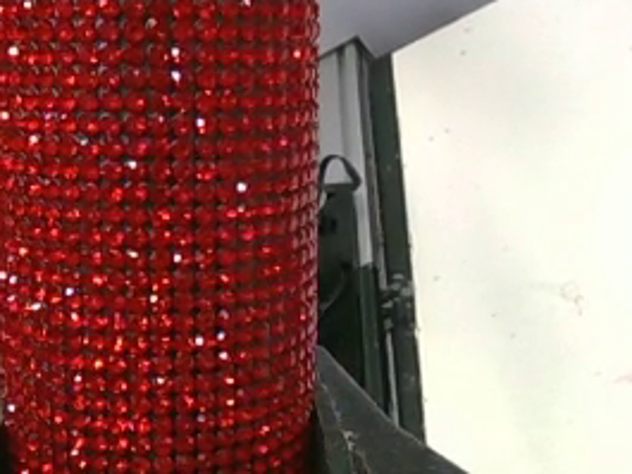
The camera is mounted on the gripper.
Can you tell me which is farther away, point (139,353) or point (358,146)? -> Point (358,146)
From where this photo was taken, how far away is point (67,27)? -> Approximately 87 mm
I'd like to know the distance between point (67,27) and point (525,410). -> Approximately 508 mm
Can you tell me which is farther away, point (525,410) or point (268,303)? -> Point (525,410)
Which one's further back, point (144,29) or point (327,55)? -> Point (327,55)
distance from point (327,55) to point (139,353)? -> Approximately 836 mm
